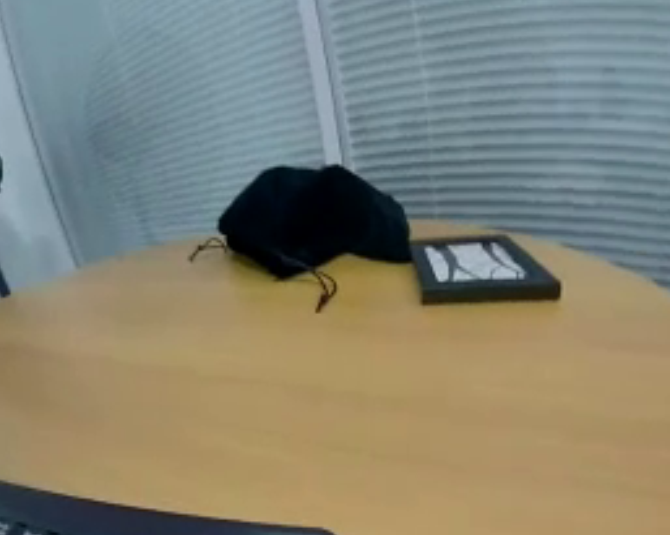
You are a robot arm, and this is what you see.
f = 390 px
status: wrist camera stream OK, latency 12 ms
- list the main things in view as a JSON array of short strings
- ["black drawstring bag", "dark flat framed panel", "wooden table", "window blinds", "partial keyboard or laptop edge"]
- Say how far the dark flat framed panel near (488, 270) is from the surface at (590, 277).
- 9.9 centimetres
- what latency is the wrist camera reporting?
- 12 ms
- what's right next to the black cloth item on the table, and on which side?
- A dark, flat, square-framed object sits just to the right of it.
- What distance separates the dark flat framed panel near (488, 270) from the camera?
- 33.2 centimetres
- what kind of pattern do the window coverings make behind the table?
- horizontal slatted stripes
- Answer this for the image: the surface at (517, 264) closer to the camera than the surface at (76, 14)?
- yep
